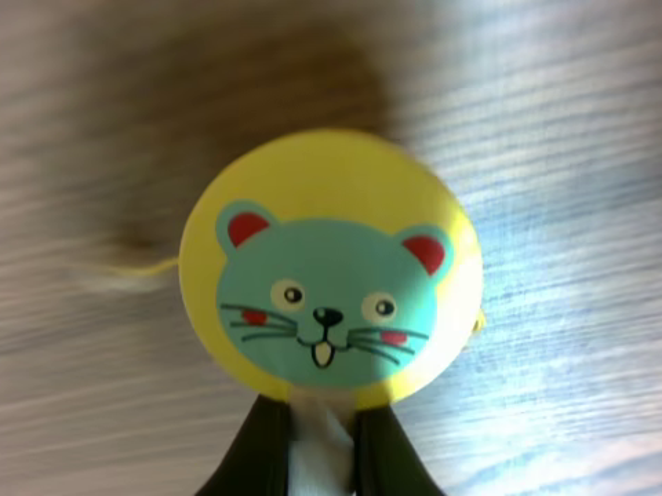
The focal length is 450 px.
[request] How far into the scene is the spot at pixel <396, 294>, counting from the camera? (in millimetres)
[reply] The spot at pixel <396, 294> sits about 72 mm away.
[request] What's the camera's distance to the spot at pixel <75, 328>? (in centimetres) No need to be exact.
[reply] That's 12 cm.
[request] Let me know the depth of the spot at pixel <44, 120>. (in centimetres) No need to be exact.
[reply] About 9 cm from the camera.
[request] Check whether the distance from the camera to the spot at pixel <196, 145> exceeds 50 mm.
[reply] yes
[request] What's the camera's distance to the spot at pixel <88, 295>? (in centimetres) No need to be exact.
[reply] The spot at pixel <88, 295> sits about 11 cm away.
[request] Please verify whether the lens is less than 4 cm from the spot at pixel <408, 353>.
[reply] no
